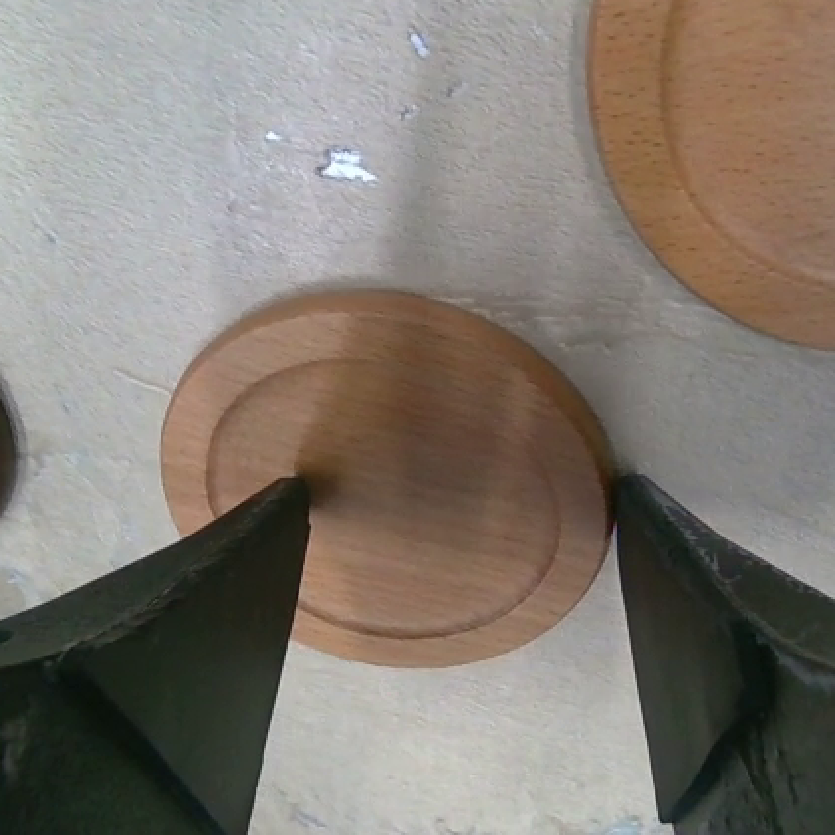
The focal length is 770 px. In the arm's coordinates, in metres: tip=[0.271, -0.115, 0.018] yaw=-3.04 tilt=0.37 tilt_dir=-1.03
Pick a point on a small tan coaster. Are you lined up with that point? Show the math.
Small tan coaster: pixel (385, 449)
Spot straight below the gripper: (461, 495)
Offset right in the image: about -0.014 m
Offset up in the image: about 0.009 m
Image right, in the arm's axes = (cos(yaw), sin(yaw)) = (cos(-3.04), sin(-3.04)) = (-0.995, -0.101)
Image up, in the arm's axes = (-sin(yaw), cos(yaw)) = (0.101, -0.995)
Move = offset right * image right + offset up * image up = -0.014 * (-0.995, -0.101) + 0.009 * (0.101, -0.995) = (0.015, -0.008) m
New position = tip + move = (0.271, -0.115) + (0.015, -0.008) = (0.286, -0.123) m
Length of the move = sqrt(0.015^2 + (-0.008)^2) = 0.017 m
Lined up (within 0.02 m)? 0.017 < 0.02, so yes
